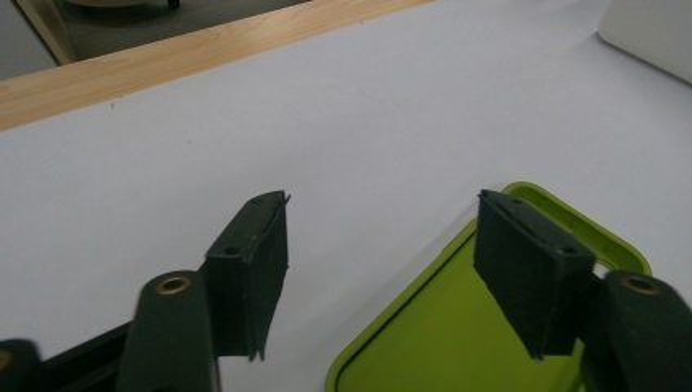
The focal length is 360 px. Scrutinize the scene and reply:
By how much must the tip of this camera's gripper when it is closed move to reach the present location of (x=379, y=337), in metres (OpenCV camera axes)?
(0.005, 0.053, 0.039)

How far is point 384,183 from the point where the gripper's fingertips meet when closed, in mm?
95

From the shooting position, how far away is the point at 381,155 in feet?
0.722

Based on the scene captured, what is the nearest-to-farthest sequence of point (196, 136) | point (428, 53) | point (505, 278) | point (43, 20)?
point (505, 278)
point (196, 136)
point (428, 53)
point (43, 20)

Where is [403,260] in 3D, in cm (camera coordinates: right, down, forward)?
(2.9, 3.2, 17.7)

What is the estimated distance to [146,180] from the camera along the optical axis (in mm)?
202

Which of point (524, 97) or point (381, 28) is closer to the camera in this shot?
point (524, 97)

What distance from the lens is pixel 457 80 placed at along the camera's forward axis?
0.270 m

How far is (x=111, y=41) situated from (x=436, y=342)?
1.729 m

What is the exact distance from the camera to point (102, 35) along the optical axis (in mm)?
1427

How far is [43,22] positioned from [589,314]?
1.456 meters

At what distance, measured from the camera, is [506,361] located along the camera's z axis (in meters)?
0.147

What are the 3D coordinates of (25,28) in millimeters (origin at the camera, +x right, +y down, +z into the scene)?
(-911, -475, 1001)

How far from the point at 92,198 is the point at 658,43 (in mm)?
410

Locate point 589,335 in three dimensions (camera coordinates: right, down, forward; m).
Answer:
(0.047, 0.027, 0.067)

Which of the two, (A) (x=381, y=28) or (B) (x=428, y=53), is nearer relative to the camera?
(B) (x=428, y=53)

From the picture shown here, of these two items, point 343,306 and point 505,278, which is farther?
point 343,306

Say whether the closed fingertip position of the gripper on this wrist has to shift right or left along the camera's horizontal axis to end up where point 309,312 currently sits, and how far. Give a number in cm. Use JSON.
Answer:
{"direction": "left", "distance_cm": 2.6}

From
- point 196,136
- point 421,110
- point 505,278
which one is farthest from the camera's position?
point 421,110

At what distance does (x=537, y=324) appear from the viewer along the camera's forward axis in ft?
0.252

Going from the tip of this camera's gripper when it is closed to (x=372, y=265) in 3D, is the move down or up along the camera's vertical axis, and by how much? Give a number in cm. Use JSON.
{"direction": "down", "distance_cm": 2.7}

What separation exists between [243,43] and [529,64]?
9.76 inches

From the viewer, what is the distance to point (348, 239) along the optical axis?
0.603ft

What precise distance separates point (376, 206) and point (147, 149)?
0.473 feet

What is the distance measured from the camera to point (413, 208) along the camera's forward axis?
197 mm

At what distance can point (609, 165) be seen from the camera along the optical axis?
22.1cm
